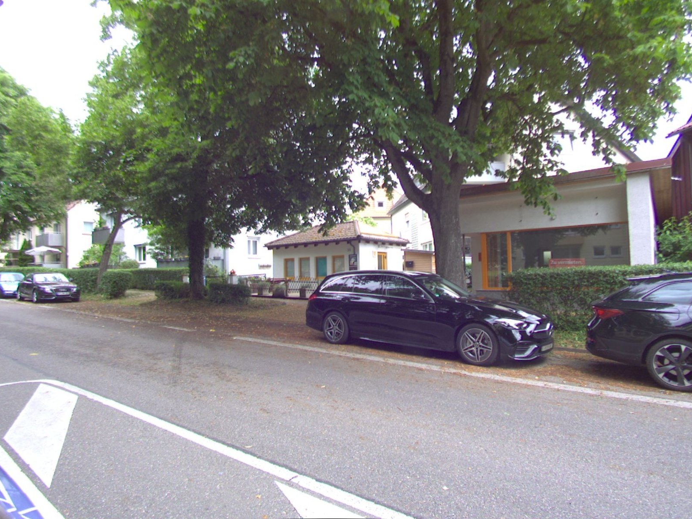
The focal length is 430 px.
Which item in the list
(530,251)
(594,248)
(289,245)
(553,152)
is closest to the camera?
(553,152)

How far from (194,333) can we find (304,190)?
249 inches

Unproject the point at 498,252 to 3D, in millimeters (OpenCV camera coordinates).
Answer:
(5686, -263, 16271)

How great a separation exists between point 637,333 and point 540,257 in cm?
1411

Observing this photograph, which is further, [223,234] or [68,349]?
[223,234]

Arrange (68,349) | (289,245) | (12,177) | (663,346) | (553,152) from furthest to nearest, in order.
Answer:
(12,177)
(289,245)
(553,152)
(68,349)
(663,346)

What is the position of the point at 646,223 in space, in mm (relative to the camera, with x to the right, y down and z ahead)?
(8117, -934, 11884)

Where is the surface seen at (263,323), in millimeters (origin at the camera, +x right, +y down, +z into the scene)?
(-2361, 1765, 12211)

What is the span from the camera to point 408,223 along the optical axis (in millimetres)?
34561

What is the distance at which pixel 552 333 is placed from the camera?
6.65 metres

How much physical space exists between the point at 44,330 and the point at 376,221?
40677mm

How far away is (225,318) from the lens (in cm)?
1338

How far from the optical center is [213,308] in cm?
1513

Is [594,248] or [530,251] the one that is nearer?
[594,248]

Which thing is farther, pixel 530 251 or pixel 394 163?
pixel 530 251

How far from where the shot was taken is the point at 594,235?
17.2 meters

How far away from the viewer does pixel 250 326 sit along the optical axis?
1117cm

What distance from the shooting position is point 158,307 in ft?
55.1

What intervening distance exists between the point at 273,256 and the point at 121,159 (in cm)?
1148

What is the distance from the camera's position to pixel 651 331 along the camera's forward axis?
5.48 meters

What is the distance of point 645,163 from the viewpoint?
11.7 meters

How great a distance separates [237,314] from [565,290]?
9.91 meters

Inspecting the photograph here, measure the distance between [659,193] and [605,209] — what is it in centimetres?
225
